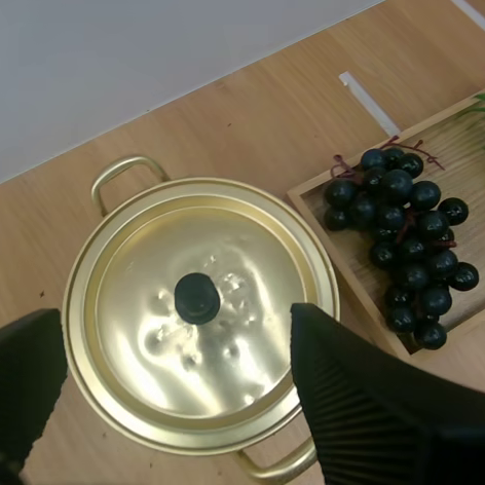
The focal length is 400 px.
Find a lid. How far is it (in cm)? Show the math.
Position in the image: (145, 332)
Endpoints: (142, 444), (249, 185)
Apparent size = sqrt((249 - 142)**2 + (444 - 185)**2) = 280 px
Physical size ~ 17.0 cm
Distance = focal length * physical size / apparent size = 400 * 17.0 / 280 = 24.3 cm
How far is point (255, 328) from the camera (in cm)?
24.0
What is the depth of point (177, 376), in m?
0.233
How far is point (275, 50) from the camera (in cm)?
41.2
